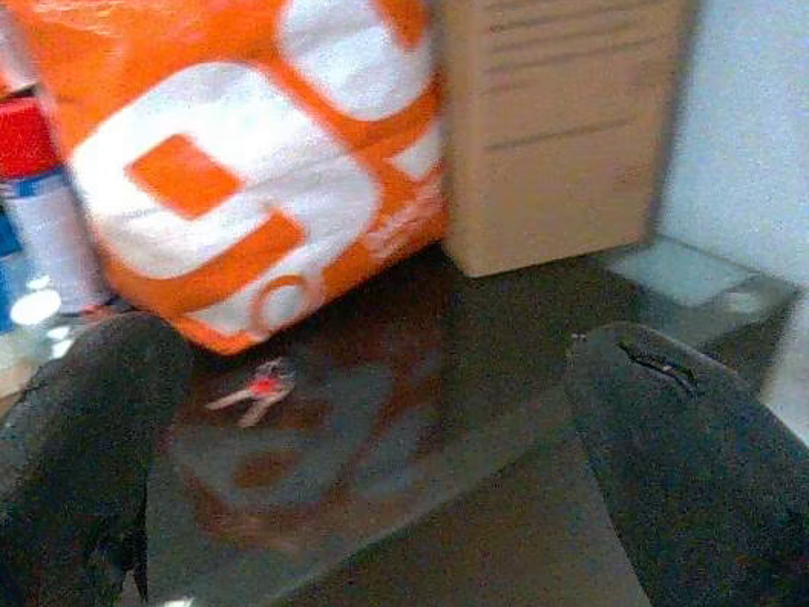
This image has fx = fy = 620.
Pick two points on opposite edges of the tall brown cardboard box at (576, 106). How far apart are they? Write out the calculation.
Real size ~ 19.2 cm
Edge pixels: (449, 106), (670, 106)
Size in pixels = 670 - 449 = 221 px
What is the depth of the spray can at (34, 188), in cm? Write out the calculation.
Real size ~ 19.7 cm
Edge pixels: (1, 102), (82, 310)
Size in pixels = sqrt((82 - 1)**2 + (310 - 102)**2) = 223 px
Distance = focal length * real size / size in pixels = 620 * 19.7 / 223 = 54.8 cm
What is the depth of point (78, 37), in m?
0.393
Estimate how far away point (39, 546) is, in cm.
6.1
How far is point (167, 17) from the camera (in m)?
0.389
